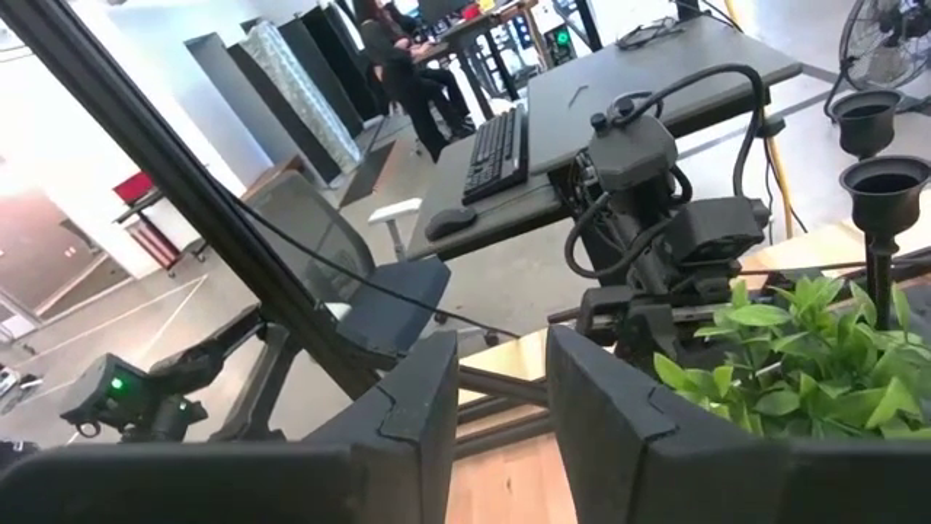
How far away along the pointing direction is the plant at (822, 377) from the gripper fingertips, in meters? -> Roughly 0.108 m.
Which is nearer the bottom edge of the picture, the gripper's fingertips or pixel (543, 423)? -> Pixel (543, 423).
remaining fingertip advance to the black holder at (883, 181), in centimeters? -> Roughly 12.5 cm.
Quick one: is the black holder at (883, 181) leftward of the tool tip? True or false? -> False.
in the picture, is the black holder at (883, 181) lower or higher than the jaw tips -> Higher.
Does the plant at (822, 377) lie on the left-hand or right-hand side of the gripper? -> Right.
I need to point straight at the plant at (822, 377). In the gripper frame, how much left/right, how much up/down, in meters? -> Right 0.175 m, down 0.083 m.
